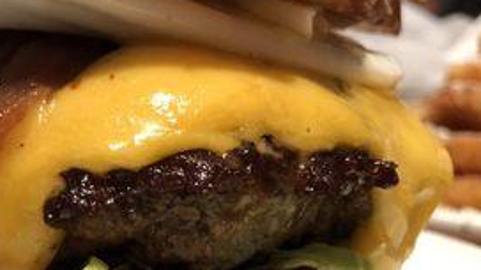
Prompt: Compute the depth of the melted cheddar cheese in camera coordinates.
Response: 283 mm

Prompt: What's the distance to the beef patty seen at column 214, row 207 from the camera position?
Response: 289 mm

